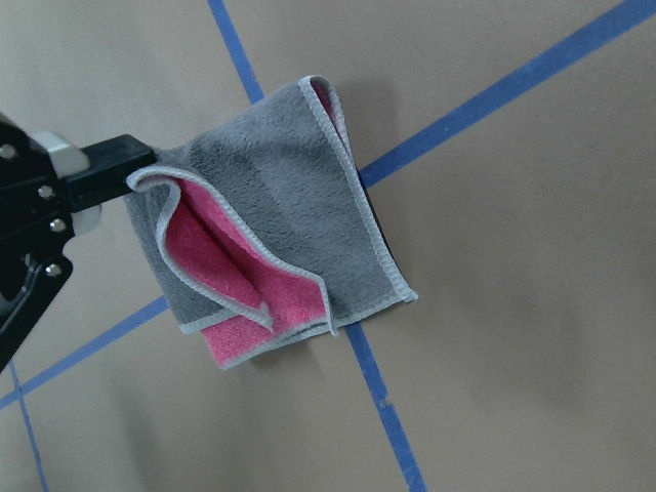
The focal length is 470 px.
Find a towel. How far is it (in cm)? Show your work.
Position in the image: (264, 248)
Edges: (221, 125), (307, 337)
Span in pixels = √((307 − 221)² + (337 − 125)²) = 229 px
True span ≈ 12.1 cm
Distance = focal length × true span / span in pixels = 470 × 12.1 / 229 = 24.8 cm
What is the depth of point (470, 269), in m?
0.207
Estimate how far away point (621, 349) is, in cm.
17.8
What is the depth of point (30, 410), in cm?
45.0
